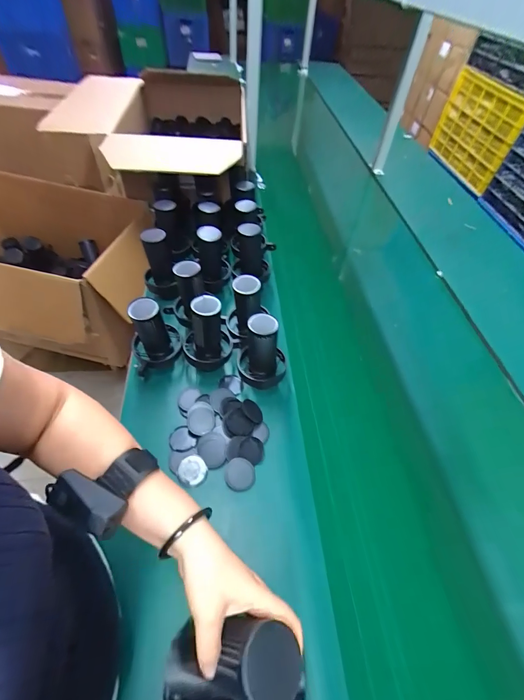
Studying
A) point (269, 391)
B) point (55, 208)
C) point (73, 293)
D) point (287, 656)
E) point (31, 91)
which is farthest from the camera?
point (31, 91)

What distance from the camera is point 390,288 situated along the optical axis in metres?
1.89

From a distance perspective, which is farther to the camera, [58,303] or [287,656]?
[58,303]

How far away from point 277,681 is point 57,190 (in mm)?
1306

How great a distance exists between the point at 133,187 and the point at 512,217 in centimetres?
180.7

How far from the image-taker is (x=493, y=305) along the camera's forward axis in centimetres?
116.4

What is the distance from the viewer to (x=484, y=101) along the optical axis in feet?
6.25

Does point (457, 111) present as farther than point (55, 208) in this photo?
Yes

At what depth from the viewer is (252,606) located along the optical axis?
0.917ft

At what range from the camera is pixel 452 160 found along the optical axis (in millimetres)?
2182

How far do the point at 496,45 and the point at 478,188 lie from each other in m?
0.75

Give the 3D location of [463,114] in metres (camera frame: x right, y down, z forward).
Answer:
(1.297, -1.511, 2.035)

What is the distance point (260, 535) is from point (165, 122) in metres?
1.60

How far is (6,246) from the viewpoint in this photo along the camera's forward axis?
45.64 inches

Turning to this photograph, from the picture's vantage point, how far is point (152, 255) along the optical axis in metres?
0.71

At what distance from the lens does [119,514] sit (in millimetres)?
272

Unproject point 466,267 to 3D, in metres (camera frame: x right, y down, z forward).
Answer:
(0.798, -0.319, 1.231)

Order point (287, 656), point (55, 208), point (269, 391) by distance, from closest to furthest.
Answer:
1. point (287, 656)
2. point (269, 391)
3. point (55, 208)

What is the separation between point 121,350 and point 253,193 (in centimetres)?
62.9

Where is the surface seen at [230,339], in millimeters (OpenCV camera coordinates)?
(-68, -23, 682)

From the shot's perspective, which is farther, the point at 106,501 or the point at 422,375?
the point at 422,375

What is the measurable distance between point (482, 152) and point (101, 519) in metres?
2.45

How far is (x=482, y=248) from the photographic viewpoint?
4.008 ft
